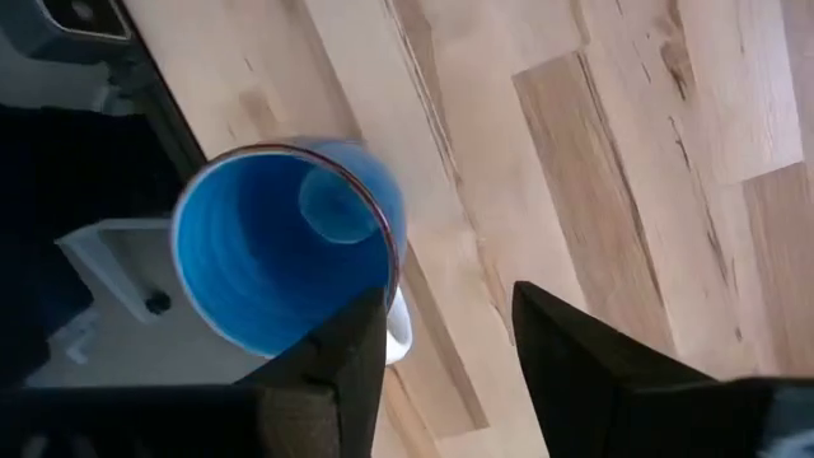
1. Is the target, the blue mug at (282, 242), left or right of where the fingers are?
Left.
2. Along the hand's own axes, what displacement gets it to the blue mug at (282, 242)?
Left by 0.083 m; down by 0.031 m; forward by 0.116 m.
